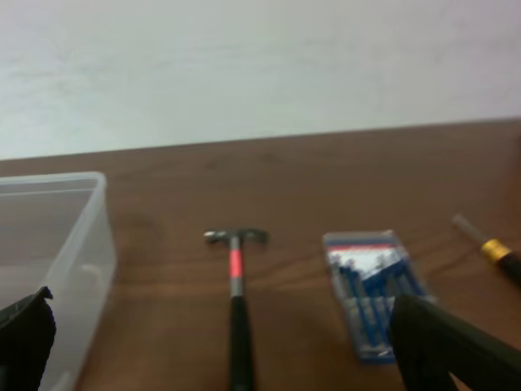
1. Between the blue screwdriver set case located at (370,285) and the black-handled screwdriver, which lies closer to the gripper fingers?
blue screwdriver set case
2. How far apart are the jaw tips and the small hammer? I need it in cm. Round it.
23
